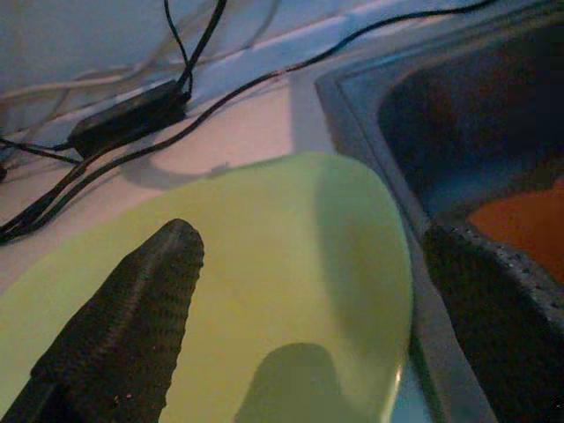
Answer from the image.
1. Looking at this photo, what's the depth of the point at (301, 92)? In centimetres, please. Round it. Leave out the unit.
35
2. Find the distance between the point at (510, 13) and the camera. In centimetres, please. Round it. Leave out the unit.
34
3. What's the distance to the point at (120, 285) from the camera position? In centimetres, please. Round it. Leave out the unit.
7
